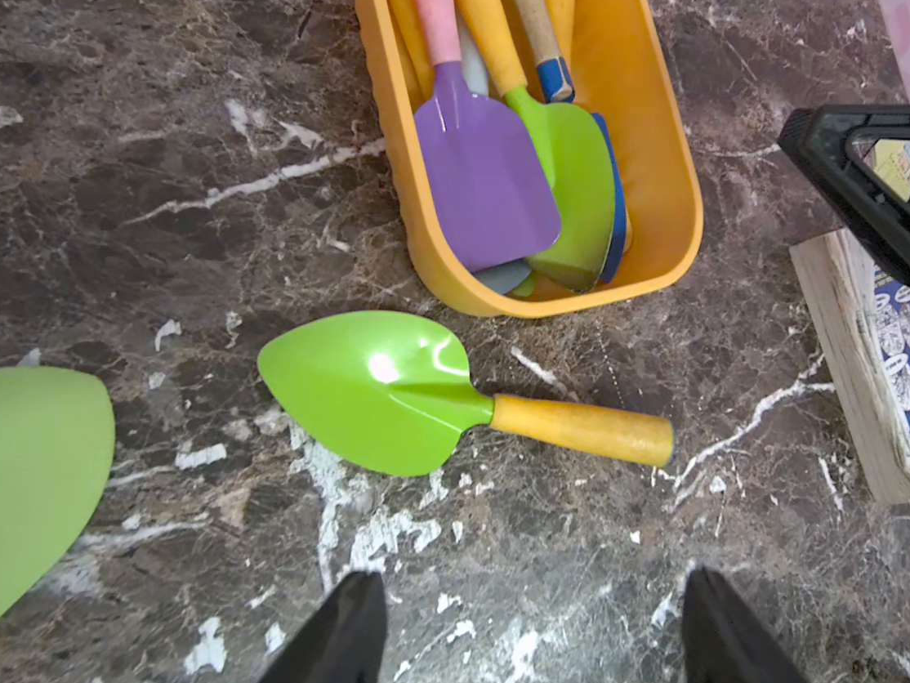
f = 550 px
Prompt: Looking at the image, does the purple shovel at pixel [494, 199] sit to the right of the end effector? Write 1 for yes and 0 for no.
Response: 0

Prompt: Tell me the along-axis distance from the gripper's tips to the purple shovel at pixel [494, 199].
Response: around 8.3 inches

